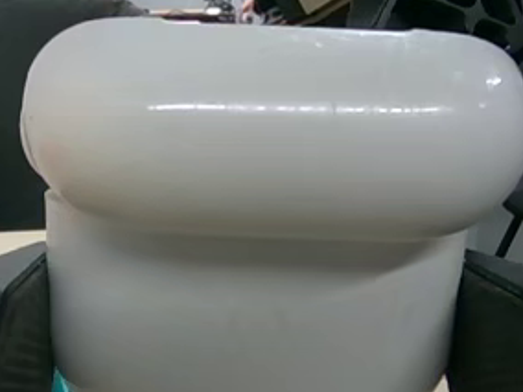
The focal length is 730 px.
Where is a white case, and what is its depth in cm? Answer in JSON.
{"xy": [277, 229], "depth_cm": 8.0}
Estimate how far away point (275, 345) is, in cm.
8.5
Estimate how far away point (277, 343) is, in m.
0.085
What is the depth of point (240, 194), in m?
0.077
